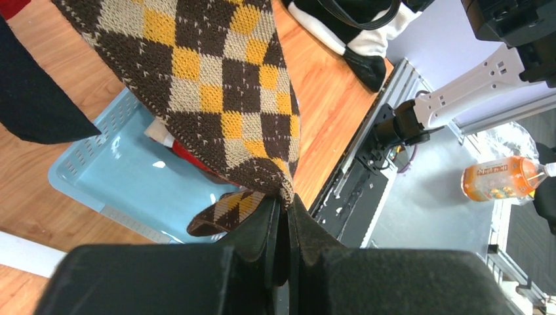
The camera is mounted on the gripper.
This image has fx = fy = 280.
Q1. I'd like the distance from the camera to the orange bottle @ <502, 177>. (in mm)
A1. ~702mm

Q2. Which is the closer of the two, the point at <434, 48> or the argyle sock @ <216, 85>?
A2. The argyle sock @ <216, 85>

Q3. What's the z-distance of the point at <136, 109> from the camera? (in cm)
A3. ~41.2cm

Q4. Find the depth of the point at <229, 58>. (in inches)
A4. ~4.3in

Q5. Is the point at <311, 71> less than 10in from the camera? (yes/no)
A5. No

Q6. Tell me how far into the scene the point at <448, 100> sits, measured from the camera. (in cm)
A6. ~47.8cm

